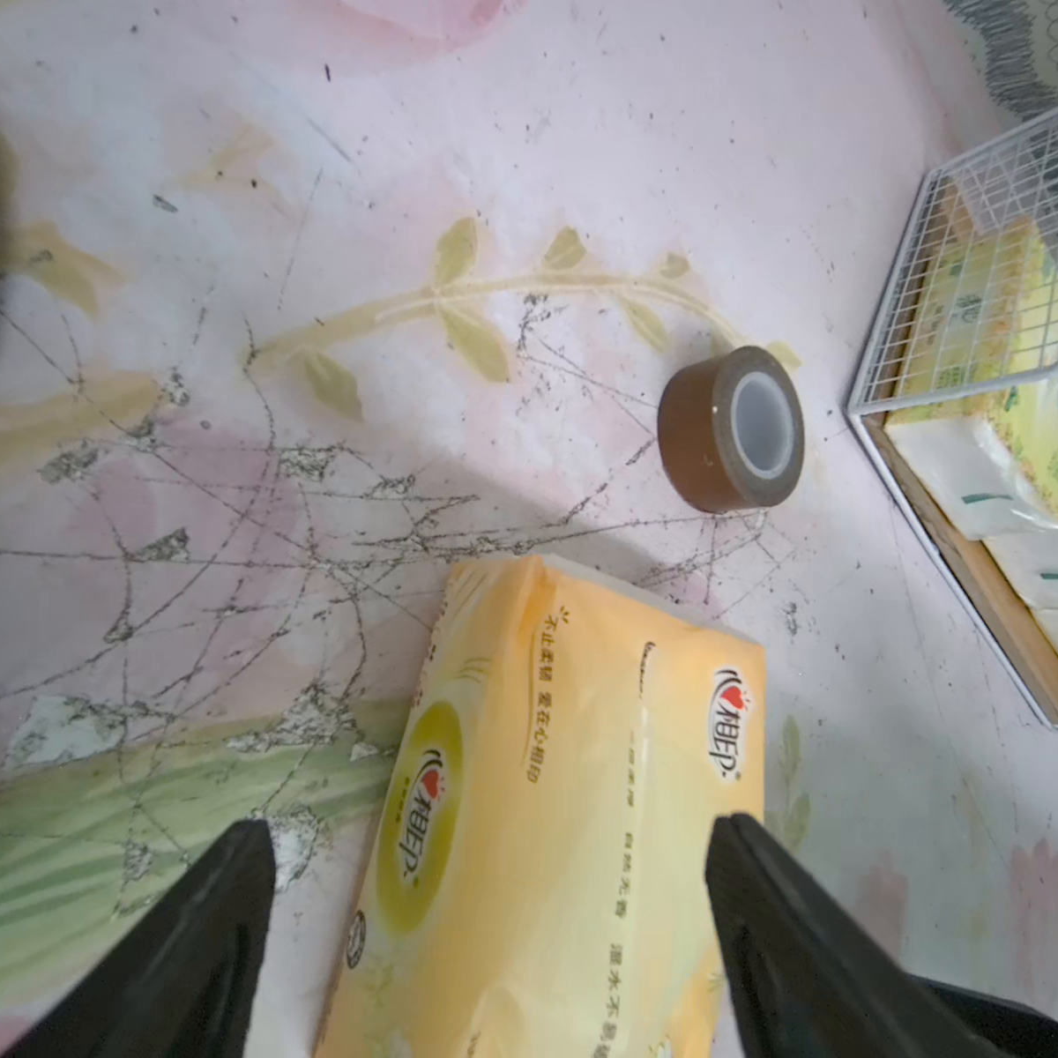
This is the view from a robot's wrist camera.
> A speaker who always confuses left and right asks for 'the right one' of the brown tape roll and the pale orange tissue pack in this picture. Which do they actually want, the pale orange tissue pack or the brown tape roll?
the pale orange tissue pack
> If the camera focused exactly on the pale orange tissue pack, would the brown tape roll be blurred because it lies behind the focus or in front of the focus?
behind the focus
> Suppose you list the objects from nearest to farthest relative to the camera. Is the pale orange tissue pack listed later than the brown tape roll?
no
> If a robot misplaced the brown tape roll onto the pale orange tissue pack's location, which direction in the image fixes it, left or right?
right
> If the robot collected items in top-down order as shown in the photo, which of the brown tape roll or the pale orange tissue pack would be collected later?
the pale orange tissue pack
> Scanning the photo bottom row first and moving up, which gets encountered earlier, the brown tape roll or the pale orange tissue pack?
the pale orange tissue pack
